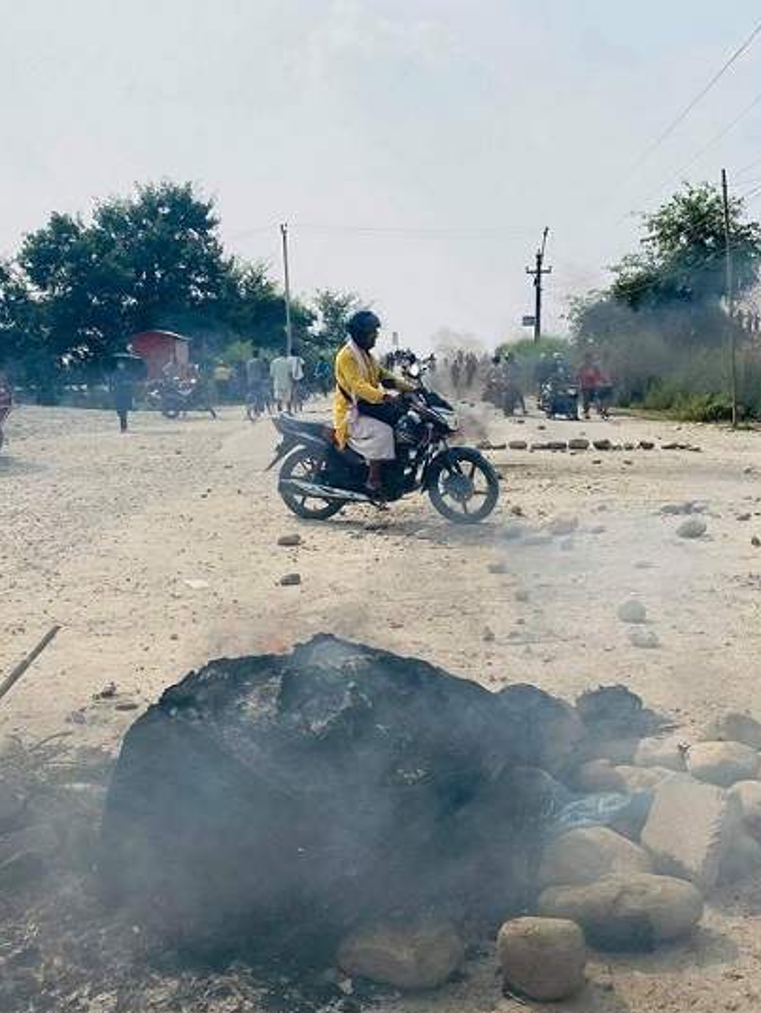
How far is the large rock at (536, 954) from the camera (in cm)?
273.6
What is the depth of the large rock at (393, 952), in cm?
282.0
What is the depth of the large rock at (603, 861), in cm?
319.3
